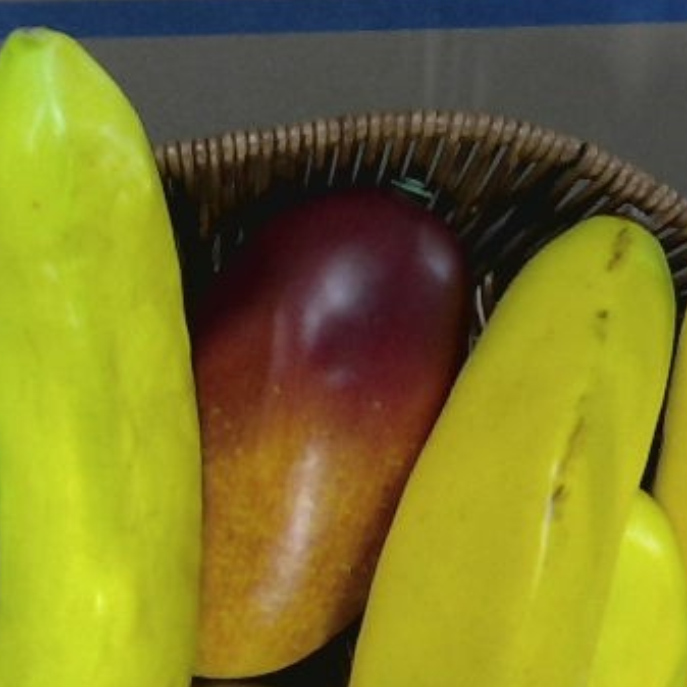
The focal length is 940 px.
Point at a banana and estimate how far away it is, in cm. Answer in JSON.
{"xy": [490, 586], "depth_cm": 17.5}
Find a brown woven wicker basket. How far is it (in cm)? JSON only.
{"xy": [508, 180], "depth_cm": 22.9}
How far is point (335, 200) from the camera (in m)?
0.213
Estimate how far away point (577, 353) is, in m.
0.189
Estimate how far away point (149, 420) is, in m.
0.183
